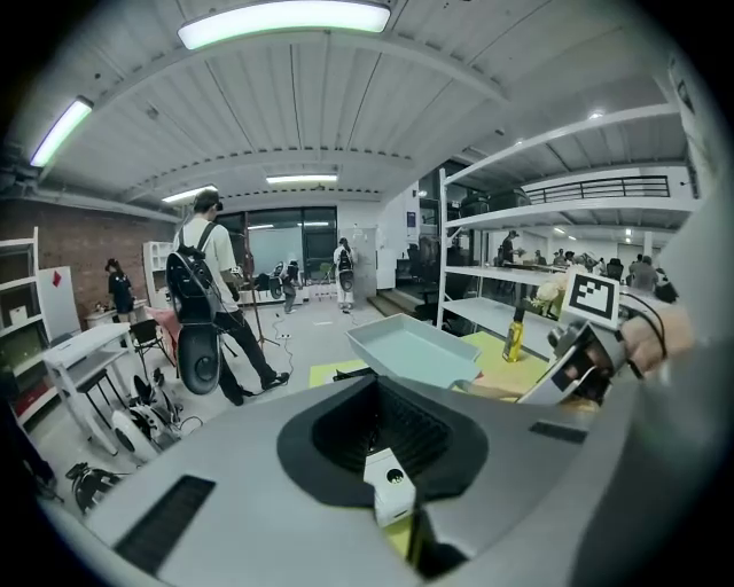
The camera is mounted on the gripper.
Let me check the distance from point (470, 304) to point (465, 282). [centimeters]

Estimated: 83.6 centimeters.

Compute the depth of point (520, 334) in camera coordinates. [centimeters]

The depth is 49.3 centimeters.

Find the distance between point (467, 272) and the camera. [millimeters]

Estimated at 1389 millimeters.

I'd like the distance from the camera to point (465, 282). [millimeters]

Estimated at 2412 millimeters.

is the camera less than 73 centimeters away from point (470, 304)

No

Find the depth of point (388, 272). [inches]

Estimated at 181.6 inches.

